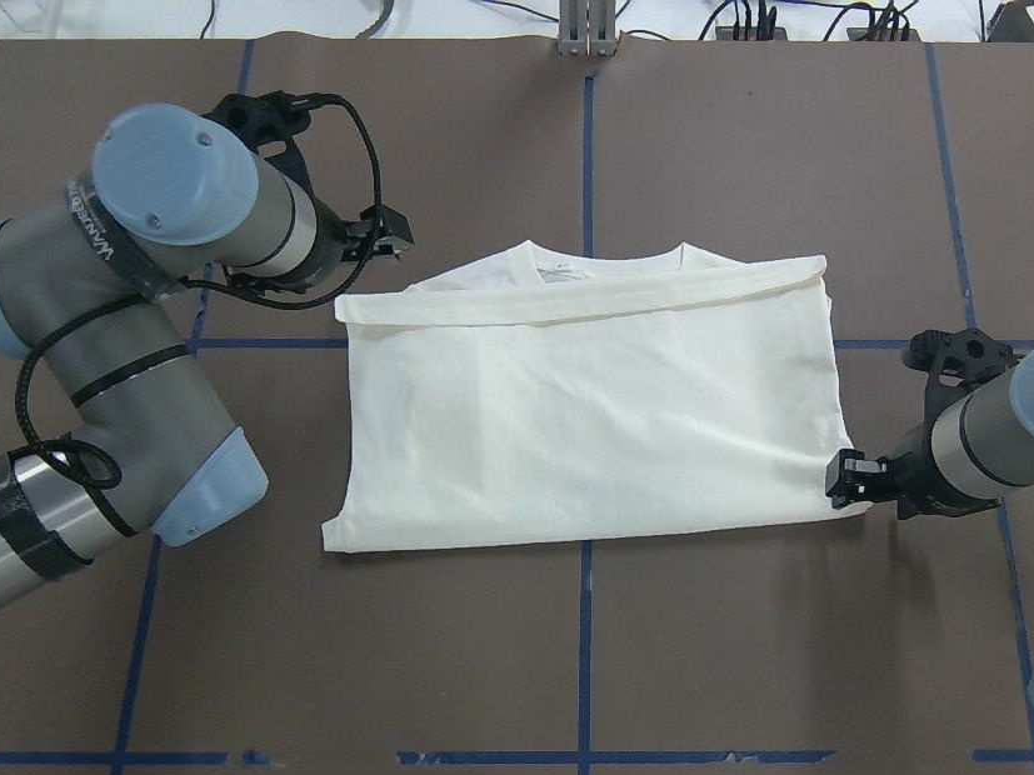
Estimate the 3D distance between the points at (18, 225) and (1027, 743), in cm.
84.9
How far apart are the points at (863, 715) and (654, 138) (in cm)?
64.9
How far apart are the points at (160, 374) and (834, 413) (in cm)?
59.2
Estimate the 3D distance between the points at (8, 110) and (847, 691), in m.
1.096
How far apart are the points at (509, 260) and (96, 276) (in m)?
0.464
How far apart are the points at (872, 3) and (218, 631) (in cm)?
110.1
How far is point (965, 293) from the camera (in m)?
0.928
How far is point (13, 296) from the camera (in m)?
0.513
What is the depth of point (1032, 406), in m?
0.522
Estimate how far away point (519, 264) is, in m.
0.924
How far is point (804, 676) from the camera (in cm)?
78.7
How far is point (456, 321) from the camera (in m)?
0.888
